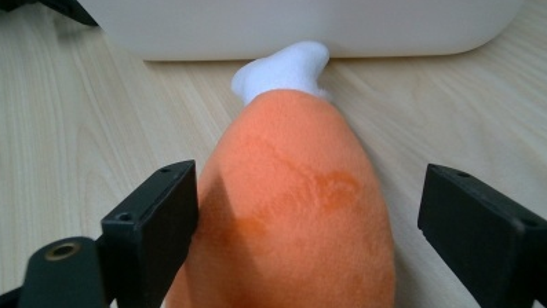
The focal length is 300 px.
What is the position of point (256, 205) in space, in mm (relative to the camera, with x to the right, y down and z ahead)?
(-5, 15, 88)

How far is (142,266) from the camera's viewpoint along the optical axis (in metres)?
0.06

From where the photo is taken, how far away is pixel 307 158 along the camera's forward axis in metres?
0.09

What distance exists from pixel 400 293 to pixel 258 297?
0.07 metres

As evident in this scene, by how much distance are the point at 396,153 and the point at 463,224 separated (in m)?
0.07

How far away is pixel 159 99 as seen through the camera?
0.647ft

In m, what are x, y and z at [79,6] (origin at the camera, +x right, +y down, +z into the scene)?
(-0.154, -0.117, 0.240)

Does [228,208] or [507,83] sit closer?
[228,208]

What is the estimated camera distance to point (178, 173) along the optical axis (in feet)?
0.28

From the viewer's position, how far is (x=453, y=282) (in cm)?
11.2

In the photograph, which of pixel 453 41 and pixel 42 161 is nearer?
pixel 453 41

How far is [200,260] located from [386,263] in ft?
0.18

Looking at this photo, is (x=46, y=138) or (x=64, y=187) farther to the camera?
(x=46, y=138)

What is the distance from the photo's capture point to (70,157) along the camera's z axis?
18.9cm

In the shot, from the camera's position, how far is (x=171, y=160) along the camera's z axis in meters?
0.17

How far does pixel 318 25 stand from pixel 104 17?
0.12 m

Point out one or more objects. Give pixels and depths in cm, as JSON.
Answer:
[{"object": "bin", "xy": [298, 19], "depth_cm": 15.5}, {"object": "plush drumstick", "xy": [298, 213], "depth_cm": 8.5}]

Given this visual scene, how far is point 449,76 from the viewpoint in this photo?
15.9 centimetres
